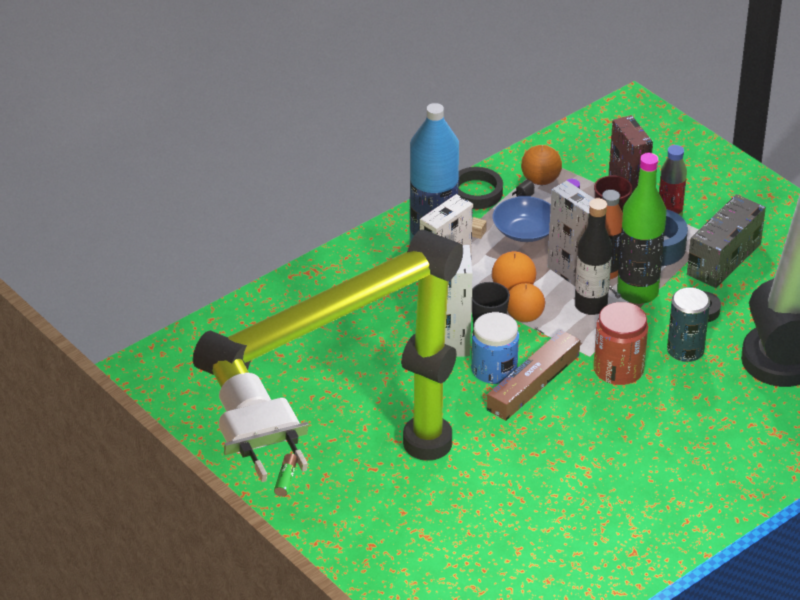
[request] Estimate depth: the bottle at <593, 262>. A rough figure will do.
[reply] 4.3 m or so.
[request] What's the depth to the box at <533, 375>? A rough figure will do.
[reply] I'd say 4.2 m.
[request] How far from the camera would you say point <631, 142> is? A rough figure will do.
[reply] Estimated at 4.4 m.
